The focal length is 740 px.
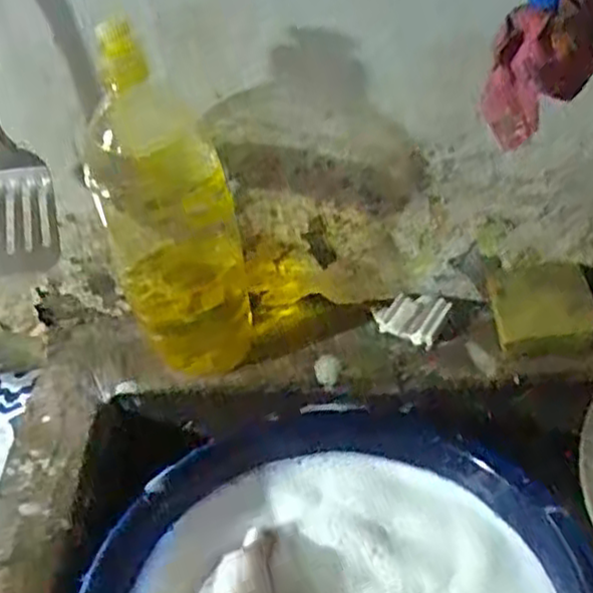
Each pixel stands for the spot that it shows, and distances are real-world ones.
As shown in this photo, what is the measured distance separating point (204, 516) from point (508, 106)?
44.4 centimetres

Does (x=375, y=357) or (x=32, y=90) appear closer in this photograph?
(x=32, y=90)

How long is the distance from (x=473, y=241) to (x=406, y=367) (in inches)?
4.91

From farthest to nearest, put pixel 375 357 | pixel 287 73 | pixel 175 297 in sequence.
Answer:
pixel 375 357, pixel 175 297, pixel 287 73

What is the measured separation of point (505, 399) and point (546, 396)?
0.108 feet

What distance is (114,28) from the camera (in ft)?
1.423

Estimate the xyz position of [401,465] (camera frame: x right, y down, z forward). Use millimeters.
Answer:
(87, 140, 613)

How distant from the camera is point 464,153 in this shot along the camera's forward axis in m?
0.584

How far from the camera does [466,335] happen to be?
655 millimetres

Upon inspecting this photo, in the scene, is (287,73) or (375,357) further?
(375,357)

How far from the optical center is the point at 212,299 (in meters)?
0.590

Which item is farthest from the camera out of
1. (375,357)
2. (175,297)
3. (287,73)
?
(375,357)

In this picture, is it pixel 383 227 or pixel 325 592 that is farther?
pixel 383 227

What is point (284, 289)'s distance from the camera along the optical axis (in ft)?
2.237

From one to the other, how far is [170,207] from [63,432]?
212 millimetres

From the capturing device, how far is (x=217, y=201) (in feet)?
1.801

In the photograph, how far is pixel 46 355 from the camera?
721 millimetres

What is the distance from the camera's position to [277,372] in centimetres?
63.8

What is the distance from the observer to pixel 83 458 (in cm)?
60.4

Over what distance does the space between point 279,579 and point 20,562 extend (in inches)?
7.41

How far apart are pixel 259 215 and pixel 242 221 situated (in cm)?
1.5

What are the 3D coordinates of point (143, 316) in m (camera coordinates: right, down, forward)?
(-0.126, 0.017, 0.612)

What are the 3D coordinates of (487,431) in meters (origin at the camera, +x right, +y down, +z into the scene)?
(0.159, 0.113, 0.617)
